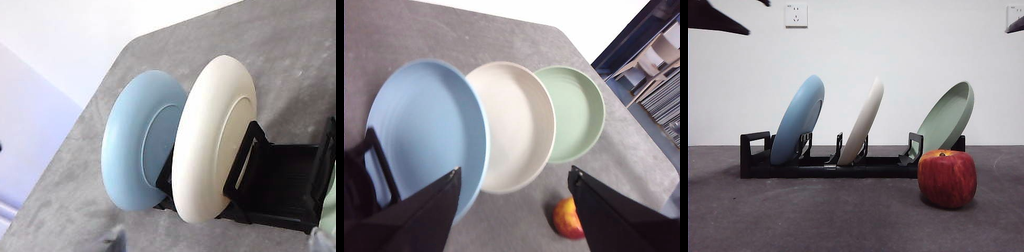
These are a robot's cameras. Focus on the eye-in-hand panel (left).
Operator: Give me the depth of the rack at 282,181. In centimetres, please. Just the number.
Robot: 44.4
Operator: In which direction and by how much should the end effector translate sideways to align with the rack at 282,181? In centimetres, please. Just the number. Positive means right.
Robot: 8.2
